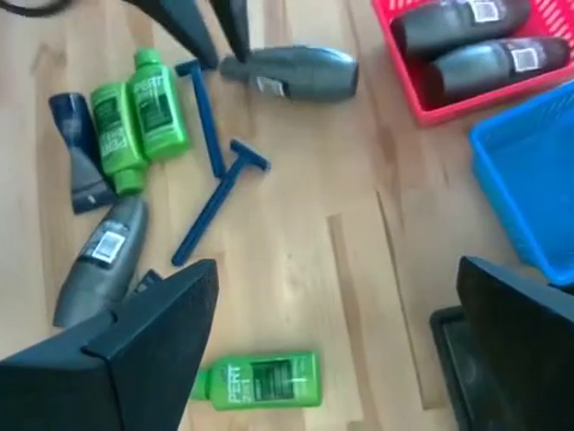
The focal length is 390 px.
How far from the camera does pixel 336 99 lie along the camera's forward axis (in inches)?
12.53

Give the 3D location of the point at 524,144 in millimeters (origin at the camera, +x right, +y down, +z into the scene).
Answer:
(187, -56, 295)

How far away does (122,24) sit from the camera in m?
0.39

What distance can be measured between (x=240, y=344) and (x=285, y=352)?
0.118 ft

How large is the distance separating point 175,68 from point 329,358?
28.3 centimetres

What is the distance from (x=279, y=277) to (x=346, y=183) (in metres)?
0.09

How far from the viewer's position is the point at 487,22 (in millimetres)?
289

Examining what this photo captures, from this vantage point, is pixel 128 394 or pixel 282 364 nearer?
pixel 128 394

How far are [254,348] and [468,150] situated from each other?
0.765 ft

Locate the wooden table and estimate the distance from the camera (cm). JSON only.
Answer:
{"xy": [384, 275], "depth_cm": 30.0}

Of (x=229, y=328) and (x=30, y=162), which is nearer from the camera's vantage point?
(x=229, y=328)

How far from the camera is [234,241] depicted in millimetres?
327

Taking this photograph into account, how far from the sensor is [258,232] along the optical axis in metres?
0.33

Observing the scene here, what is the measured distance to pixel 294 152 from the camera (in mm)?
332

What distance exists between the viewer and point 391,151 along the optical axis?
317 mm

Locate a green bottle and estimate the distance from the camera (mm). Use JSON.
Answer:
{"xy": [258, 382], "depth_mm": 276}

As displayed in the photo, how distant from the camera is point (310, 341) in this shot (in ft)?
0.99

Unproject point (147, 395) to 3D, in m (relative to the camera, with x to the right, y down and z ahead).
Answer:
(-0.025, 0.032, 0.071)
